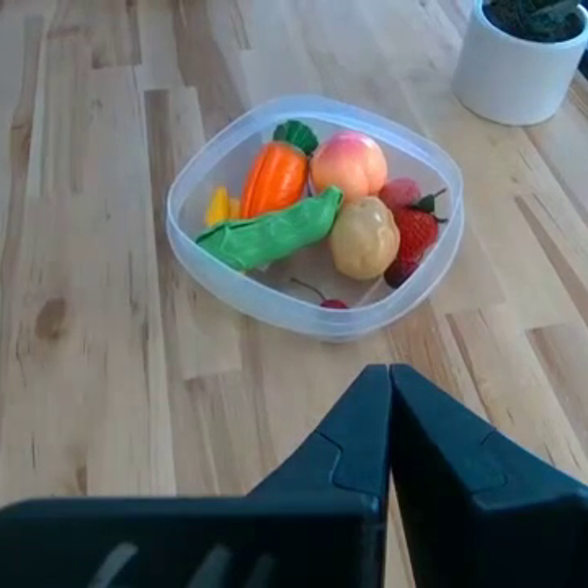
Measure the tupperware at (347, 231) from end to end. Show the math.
Actual size ≈ 19.7 cm
Endpoints: (195, 155), (442, 279)
Size in pixels = √((442 - 195)² + (279 - 155)²) = 276 px
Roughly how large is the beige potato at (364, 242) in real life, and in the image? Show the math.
Actual size ≈ 5.2 cm
Endpoints: (351, 201), (376, 277)
Size in pixels = √((376 - 351)² + (277 - 201)²) = 80 px
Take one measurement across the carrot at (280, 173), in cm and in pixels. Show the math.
Actual size ≈ 3.6 cm
Endpoints: (253, 164), (304, 181)
Size in pixels = √((304 - 253)² + (181 - 164)²) = 54 px
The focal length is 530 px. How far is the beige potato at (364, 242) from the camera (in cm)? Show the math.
Depth = focal length × actual size / size in pixels = 530 × 5.2 / 80 = 34.5 cm
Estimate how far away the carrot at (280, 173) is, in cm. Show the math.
Depth = focal length × actual size / size in pixels = 530 × 3.6 / 54 = 35.3 cm
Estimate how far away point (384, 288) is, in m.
0.36
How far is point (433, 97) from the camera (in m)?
0.50
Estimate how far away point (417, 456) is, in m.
0.08
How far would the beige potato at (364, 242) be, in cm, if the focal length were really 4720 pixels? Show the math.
Depth = focal length × actual size / size in pixels = 4720 × 5.2 / 80 = 306.8 cm
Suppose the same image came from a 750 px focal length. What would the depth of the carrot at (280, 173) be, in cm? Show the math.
Depth = focal length × actual size / size in pixels = 750 × 3.6 / 54 = 50.0 cm
